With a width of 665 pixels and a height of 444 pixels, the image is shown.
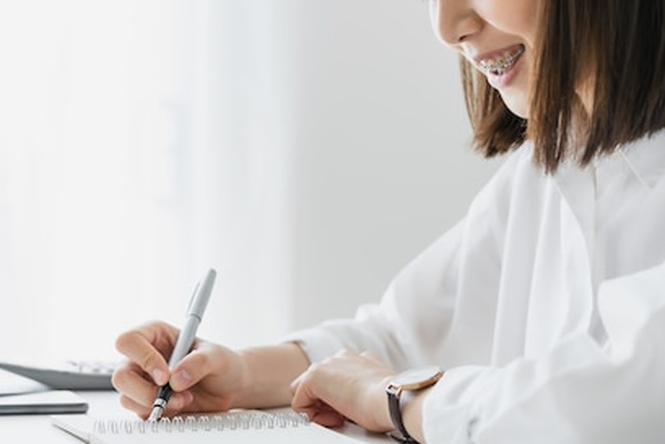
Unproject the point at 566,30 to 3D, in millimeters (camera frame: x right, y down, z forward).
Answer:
(222, -182, 1193)

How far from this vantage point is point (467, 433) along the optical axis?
3.05 feet

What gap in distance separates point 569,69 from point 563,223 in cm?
23

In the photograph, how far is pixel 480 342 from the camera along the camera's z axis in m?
1.51

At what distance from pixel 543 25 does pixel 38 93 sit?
1.55 m

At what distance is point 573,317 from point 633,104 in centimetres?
23

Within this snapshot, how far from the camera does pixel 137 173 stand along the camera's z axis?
8.63ft

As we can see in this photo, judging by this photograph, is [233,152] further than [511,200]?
Yes

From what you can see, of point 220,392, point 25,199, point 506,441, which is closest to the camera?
point 506,441

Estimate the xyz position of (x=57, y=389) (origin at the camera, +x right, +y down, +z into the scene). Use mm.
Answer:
(-313, 191, 1403)

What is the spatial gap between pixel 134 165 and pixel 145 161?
0.03 metres

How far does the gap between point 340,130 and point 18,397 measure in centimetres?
165

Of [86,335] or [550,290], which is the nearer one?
[550,290]

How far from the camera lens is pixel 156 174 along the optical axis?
266 centimetres

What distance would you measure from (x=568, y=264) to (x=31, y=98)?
4.92 feet

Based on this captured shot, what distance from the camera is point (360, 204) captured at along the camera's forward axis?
2845mm

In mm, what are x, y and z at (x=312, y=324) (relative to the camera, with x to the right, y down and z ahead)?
(-44, 228, 2772)

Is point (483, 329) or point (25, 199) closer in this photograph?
point (483, 329)

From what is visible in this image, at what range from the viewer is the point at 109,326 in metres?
2.59

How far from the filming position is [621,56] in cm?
120

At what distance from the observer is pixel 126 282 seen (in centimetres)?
262

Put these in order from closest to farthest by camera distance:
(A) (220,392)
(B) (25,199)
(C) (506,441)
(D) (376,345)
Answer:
(C) (506,441) → (A) (220,392) → (D) (376,345) → (B) (25,199)

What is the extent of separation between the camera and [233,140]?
2.73m
